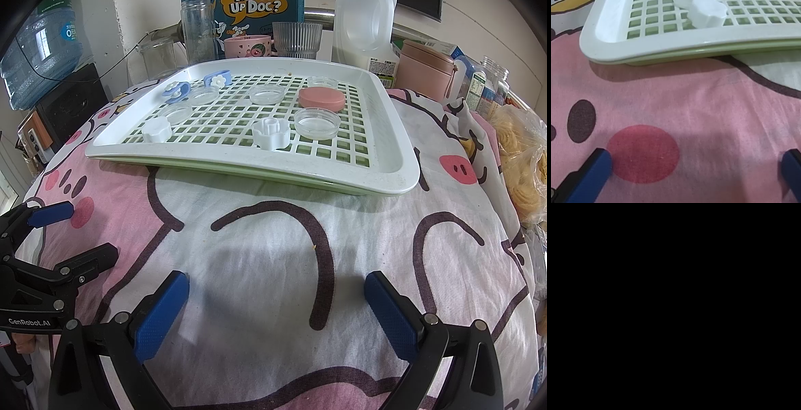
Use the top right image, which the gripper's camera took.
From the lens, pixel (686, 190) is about 10.4 centimeters away.
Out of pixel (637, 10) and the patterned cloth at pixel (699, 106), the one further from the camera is pixel (637, 10).
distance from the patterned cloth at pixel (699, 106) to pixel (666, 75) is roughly 3.5 centimeters
